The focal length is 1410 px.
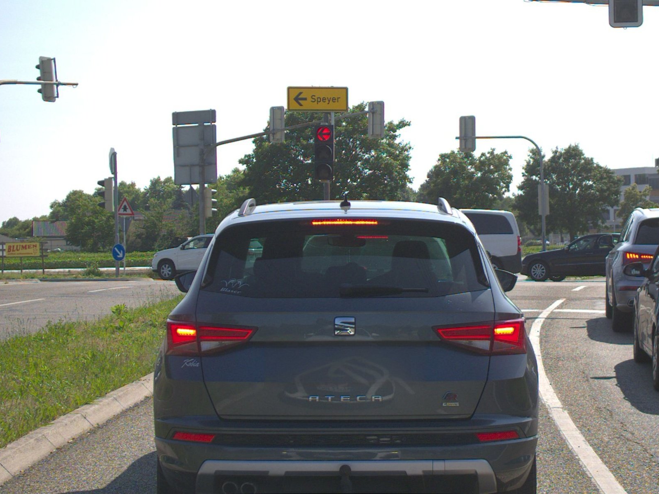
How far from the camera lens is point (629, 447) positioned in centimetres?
935

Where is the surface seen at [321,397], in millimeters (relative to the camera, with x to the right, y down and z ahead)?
(-35, 636, 6018)

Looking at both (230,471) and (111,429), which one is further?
(111,429)

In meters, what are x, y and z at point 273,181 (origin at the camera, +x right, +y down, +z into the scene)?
(-2.81, -3.24, 70.55)

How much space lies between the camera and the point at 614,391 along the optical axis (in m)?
12.3

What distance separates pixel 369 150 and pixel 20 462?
2443 inches

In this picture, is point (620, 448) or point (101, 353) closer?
point (620, 448)

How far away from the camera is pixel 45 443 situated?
902 centimetres

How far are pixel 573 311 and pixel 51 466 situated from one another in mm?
15495

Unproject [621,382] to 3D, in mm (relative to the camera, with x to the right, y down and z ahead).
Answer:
(2706, 1248, 13078)

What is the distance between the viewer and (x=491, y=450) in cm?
567

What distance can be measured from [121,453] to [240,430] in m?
3.26

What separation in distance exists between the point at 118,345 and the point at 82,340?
452 millimetres

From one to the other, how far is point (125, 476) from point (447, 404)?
2989 millimetres

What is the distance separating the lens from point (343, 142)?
2741 inches

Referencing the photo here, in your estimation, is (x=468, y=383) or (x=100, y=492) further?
(x=100, y=492)

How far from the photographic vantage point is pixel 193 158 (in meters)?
55.1

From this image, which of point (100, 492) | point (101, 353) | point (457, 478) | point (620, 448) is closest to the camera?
point (457, 478)

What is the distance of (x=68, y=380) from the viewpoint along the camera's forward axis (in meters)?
11.5

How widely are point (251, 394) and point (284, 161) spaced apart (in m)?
64.1

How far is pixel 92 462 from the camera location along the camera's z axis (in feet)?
29.1

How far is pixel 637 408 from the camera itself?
11289 millimetres

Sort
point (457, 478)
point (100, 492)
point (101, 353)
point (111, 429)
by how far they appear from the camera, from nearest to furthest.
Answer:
point (457, 478) < point (100, 492) < point (111, 429) < point (101, 353)
